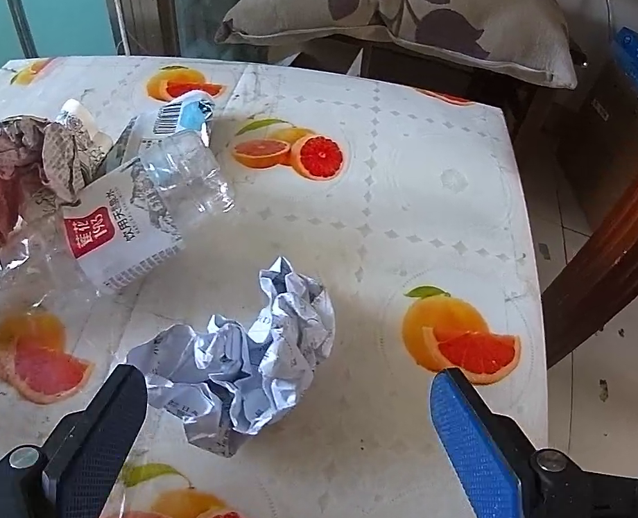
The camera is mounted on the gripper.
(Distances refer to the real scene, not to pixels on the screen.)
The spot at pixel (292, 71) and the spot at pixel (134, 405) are 333 mm apart.
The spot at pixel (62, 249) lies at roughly 181 mm from the camera.
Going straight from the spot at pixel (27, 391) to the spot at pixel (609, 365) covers 955 mm.
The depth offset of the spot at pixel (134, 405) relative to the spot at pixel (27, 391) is -83 mm.
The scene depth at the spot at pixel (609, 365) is 727 mm.
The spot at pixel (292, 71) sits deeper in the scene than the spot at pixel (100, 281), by 165 mm.
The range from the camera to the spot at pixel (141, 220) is 191 mm.
